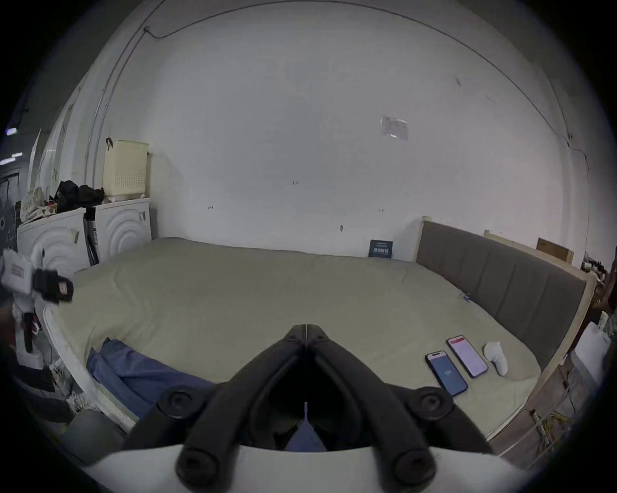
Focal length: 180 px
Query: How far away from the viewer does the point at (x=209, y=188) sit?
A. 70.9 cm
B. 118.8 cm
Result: B
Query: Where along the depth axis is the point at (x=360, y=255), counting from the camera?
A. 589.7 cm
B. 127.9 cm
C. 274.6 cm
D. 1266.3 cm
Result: B
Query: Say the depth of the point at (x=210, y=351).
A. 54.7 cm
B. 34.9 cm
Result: B
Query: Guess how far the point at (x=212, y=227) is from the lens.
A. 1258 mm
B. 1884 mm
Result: A
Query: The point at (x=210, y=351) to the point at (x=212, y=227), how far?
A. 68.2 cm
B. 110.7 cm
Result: B
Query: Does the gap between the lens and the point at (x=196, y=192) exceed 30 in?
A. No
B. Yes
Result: B
